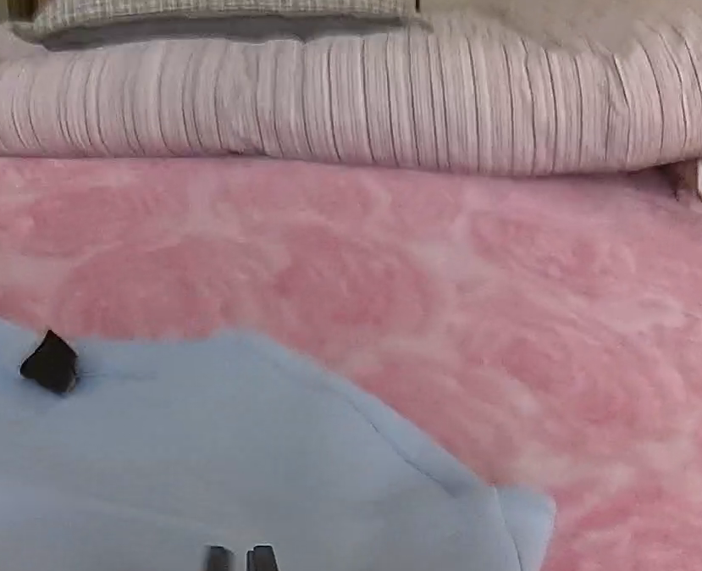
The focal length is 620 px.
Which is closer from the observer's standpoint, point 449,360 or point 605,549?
point 605,549

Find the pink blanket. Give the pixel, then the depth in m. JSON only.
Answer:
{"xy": [618, 349], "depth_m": 0.271}

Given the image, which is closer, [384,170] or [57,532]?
[57,532]

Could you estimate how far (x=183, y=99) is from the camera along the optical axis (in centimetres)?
44.3

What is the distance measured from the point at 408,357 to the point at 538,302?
84mm

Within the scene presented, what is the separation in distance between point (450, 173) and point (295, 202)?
0.123 metres

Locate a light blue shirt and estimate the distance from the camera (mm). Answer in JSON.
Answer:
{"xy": [35, 491], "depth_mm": 145}

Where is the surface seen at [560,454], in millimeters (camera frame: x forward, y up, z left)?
(211, -56, -75)

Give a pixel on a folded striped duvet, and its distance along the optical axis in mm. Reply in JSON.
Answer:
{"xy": [281, 103], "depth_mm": 440}

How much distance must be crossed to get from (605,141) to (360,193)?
0.204m

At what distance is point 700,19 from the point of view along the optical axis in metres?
0.468

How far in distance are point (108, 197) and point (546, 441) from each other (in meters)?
0.291

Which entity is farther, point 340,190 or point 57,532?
point 340,190

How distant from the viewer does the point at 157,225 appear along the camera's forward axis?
0.342 metres

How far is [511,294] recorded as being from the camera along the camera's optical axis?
11.86 inches

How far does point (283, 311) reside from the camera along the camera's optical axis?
10.74 inches

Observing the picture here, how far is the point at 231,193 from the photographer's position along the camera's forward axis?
15.06 inches

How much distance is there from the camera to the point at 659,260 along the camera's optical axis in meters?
0.355

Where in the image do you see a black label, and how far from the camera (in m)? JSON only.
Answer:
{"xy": [50, 365], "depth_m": 0.182}

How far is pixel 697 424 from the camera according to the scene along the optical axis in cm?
23.1

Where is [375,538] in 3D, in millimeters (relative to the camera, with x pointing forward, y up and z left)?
(156, -64, -8)
